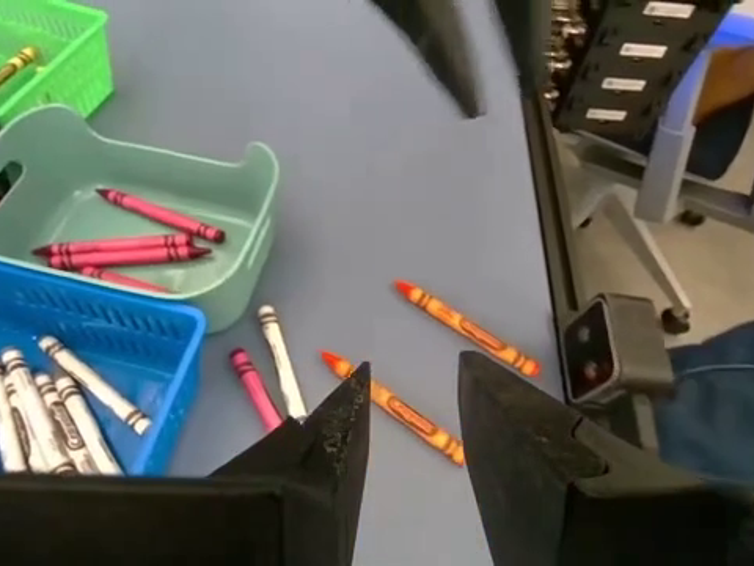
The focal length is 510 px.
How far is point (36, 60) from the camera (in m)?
0.381
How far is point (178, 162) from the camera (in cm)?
29.7
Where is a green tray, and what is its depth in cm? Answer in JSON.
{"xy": [52, 209], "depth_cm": 30.7}
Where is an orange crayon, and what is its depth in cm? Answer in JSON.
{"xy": [435, 307], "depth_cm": 28.4}
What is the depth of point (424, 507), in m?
0.235
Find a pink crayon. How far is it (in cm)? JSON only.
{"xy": [118, 197], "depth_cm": 31.2}
